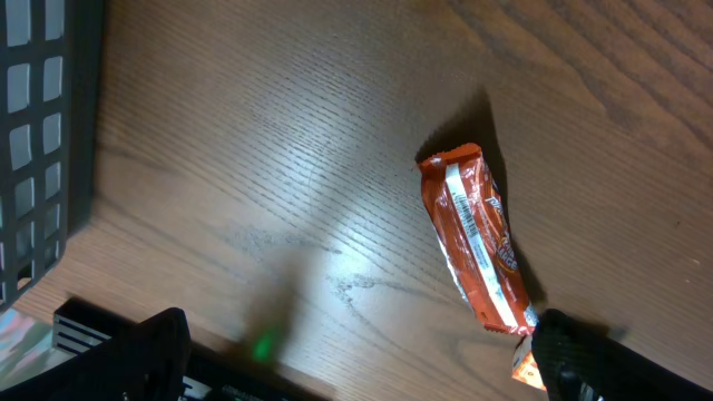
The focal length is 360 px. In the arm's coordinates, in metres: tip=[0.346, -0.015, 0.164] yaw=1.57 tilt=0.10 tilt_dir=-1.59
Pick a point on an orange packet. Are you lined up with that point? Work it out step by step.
Orange packet: pixel (459, 191)
Going straight down, the gripper lands at: (384, 139)
Gap right in the image ≈ 0.051 m
Gap up in the image ≈ -0.024 m
Image right, in the arm's axes = (cos(yaw), sin(yaw)) = (cos(1.57), sin(1.57)) = (0.001, 1.000)
Image up, in the arm's axes = (-sin(yaw), cos(yaw)) = (-1.000, 0.001)
Move = gap right * image right + gap up * image up = 0.051 * (0.001, 1.000) + (-0.024) * (-1.000, 0.001) = (0.024, 0.051) m
Goal = tip + move = (0.346, -0.015) + (0.024, 0.051) = (0.370, 0.036) m
Distance to move = sqrt(0.024^2 + 0.051^2) = 0.056 m
Lined up (within 0.02 m)? 0.056 >= 0.02, so no
